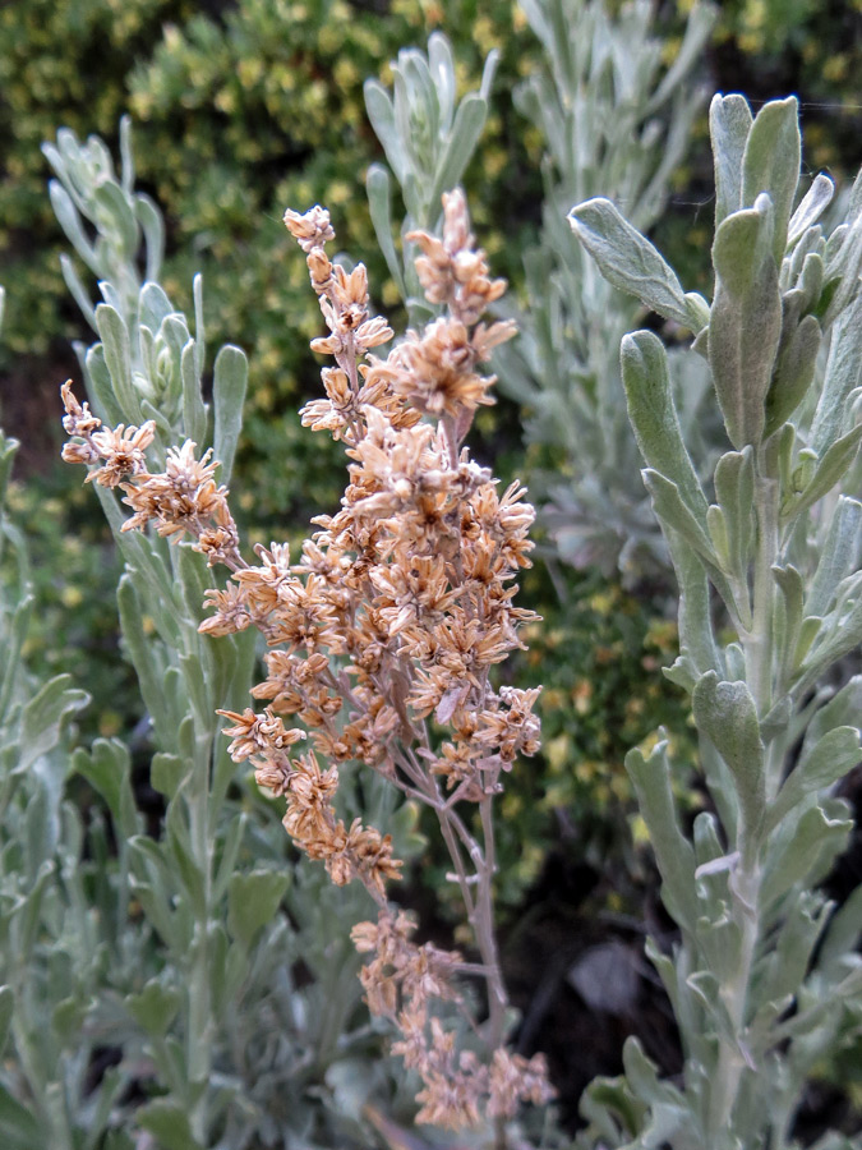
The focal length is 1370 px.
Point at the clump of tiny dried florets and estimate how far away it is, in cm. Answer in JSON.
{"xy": [383, 626], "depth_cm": 14.7}
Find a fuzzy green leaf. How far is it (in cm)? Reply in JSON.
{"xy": [745, 321], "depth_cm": 14.3}
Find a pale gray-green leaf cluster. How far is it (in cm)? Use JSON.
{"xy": [422, 150], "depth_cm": 20.7}
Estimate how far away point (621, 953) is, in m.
0.295
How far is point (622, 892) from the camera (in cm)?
29.4
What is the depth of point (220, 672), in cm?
17.3
